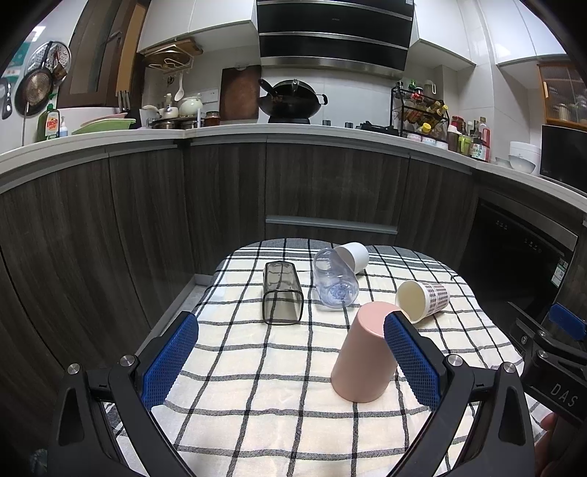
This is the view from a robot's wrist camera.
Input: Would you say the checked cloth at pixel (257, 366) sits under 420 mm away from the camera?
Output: yes
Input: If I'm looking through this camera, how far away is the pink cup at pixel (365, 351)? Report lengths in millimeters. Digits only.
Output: 188
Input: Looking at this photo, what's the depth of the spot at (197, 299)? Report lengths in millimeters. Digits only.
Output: 1069
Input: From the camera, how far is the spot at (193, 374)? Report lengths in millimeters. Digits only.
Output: 230
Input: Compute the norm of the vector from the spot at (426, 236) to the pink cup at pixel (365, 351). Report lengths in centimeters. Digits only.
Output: 94.8
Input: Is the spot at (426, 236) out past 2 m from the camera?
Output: no
